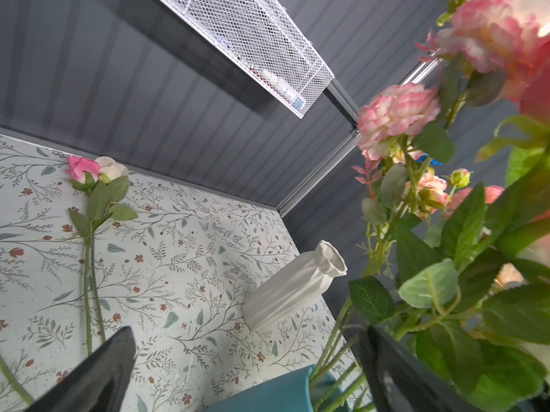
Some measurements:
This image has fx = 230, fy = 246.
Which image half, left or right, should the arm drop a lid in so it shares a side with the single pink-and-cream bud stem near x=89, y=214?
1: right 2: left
2
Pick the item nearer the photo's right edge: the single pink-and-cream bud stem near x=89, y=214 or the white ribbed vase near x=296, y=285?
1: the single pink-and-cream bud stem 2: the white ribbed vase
2
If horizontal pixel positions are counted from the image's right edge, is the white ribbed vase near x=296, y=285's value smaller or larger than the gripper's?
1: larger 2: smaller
2
